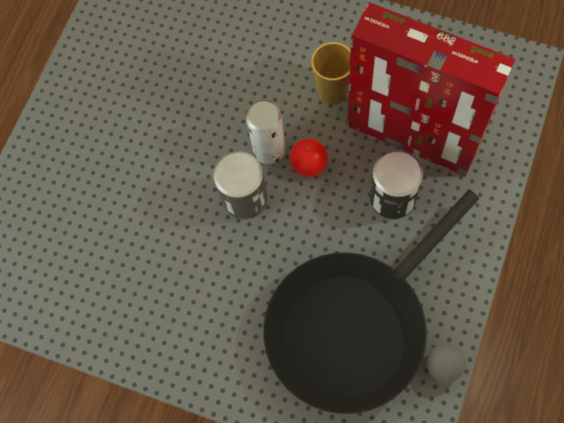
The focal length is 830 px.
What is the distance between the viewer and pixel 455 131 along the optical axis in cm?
121.8

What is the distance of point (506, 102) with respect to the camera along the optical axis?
1.38 metres

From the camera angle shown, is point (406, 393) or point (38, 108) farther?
point (38, 108)

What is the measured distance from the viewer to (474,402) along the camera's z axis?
2.00 metres

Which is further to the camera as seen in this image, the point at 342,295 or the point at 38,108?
the point at 38,108

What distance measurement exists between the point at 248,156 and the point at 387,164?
0.21m

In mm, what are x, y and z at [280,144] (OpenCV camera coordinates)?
(-2, -105, 1314)

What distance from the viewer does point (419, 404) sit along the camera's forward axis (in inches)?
48.17

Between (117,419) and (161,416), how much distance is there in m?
0.11

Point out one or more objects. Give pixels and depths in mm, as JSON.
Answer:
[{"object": "ball", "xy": [446, 362], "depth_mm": 1186}]

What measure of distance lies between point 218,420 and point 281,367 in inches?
4.89

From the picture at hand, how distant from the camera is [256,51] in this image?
1.44 m

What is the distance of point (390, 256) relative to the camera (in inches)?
51.24

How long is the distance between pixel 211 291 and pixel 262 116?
28.3cm

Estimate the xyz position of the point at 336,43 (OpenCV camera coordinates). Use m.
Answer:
(0.086, -0.266, 1.315)

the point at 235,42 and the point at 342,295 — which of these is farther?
the point at 235,42

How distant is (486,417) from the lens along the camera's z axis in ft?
6.51

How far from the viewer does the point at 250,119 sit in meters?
1.25
